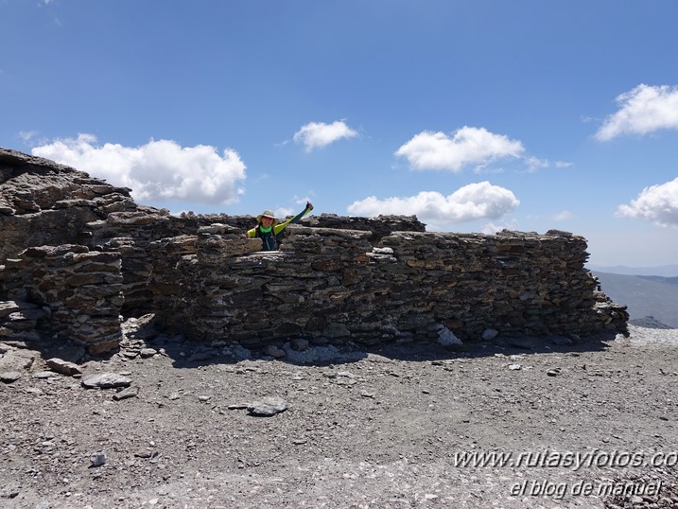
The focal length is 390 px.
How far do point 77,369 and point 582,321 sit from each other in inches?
562

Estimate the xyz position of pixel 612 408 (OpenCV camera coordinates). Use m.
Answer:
(5.16, 2.90, 7.26)

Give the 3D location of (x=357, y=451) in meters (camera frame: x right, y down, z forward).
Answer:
(0.27, 2.73, 5.38)

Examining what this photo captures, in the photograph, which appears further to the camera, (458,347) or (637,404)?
(458,347)

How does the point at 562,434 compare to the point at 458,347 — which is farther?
the point at 458,347

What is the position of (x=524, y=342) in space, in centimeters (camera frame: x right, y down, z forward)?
(545, 260, 1135)

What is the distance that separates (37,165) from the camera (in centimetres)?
1434

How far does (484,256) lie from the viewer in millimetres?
11860

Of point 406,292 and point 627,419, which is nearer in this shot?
point 627,419

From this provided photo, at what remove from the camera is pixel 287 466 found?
497 cm

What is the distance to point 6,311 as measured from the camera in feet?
24.8

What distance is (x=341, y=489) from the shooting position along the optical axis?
4.55 m

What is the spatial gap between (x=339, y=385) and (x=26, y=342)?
585cm

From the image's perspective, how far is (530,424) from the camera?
6.42 meters

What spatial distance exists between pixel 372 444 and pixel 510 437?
7.19 ft

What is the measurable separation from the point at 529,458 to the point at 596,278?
421 inches

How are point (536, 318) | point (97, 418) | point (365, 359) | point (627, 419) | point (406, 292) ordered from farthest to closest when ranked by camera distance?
point (536, 318) > point (406, 292) > point (365, 359) > point (627, 419) > point (97, 418)

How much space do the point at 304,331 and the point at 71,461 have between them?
5.32m

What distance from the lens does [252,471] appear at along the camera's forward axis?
4826mm

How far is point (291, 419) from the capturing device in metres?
6.07

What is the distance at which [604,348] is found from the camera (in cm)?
1182

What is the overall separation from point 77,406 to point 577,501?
6902mm

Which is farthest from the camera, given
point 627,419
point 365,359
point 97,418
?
point 365,359
